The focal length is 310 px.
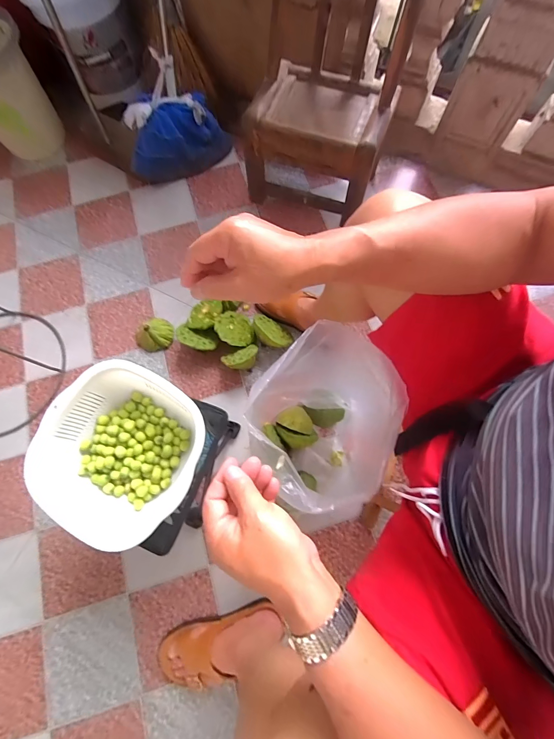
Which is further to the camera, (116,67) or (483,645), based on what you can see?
(116,67)

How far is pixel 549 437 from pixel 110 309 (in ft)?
3.217

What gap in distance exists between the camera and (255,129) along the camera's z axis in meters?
0.782

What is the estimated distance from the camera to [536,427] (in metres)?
0.255

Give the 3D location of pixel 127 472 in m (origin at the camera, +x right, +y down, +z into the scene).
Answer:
(-0.270, 0.186, 0.562)

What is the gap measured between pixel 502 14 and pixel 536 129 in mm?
322

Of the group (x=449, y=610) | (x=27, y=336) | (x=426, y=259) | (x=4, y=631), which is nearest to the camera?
(x=426, y=259)

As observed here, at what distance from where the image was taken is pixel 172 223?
978 millimetres

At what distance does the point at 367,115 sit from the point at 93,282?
0.868 metres

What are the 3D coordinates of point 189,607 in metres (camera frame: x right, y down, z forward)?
(-0.192, 0.518, 0.681)

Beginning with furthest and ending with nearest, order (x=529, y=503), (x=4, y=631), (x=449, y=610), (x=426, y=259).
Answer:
(x=4, y=631)
(x=449, y=610)
(x=426, y=259)
(x=529, y=503)

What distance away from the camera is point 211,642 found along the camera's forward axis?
0.620 m

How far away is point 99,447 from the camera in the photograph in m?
0.578

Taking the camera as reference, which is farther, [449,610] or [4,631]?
[4,631]

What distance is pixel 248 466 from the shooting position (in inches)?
12.78

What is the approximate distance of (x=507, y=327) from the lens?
37.0 centimetres

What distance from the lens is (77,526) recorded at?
1.589 feet

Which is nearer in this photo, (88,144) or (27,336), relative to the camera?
(27,336)

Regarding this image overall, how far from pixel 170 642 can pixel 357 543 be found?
1.459 ft

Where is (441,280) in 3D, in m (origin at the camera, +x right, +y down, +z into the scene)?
(0.171, -0.093, 0.325)

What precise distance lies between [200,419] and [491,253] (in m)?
0.441

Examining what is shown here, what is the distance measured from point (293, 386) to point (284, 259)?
0.406m

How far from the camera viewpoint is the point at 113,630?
67.1 centimetres
